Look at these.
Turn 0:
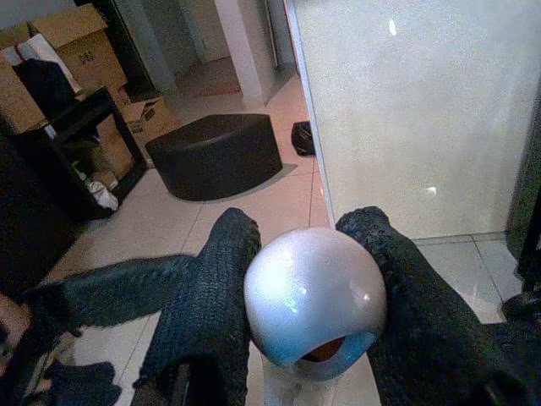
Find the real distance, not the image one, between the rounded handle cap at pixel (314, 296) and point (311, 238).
1.3 centimeters.
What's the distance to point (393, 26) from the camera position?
76.4 centimeters.
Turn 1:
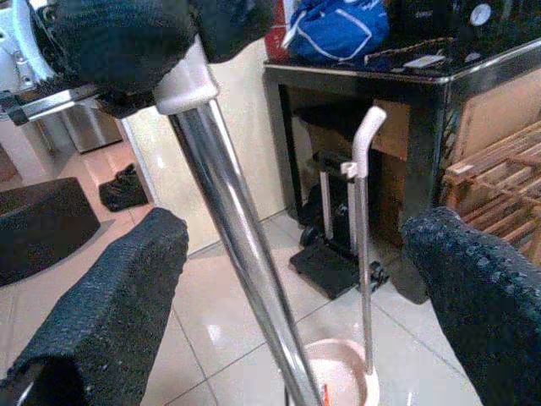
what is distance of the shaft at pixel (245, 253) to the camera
15.5 centimeters.
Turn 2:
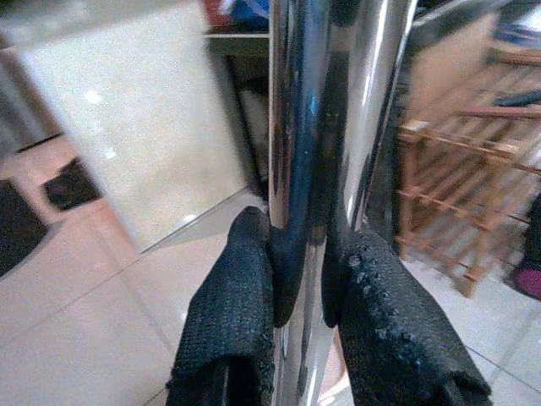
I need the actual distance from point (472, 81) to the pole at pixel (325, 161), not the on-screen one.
105.7 centimeters.
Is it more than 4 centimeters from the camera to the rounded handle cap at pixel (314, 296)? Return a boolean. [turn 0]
True
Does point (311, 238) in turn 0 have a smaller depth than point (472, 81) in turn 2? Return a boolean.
True
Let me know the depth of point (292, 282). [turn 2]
8.0 centimeters.
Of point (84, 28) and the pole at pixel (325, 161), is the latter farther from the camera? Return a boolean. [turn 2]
False
